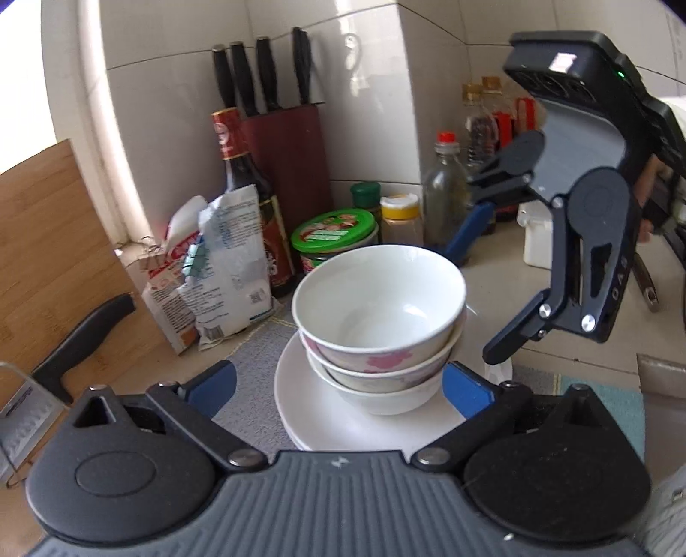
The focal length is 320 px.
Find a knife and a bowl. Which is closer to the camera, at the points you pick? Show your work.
Knife: at (241, 68), depth ~ 35.5 cm
Bowl: at (377, 308), depth ~ 23.5 cm
Comparison: 23.5 < 35.5
Answer: bowl
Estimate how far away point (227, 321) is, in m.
0.34
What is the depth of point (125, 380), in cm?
31.5
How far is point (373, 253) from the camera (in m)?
0.24
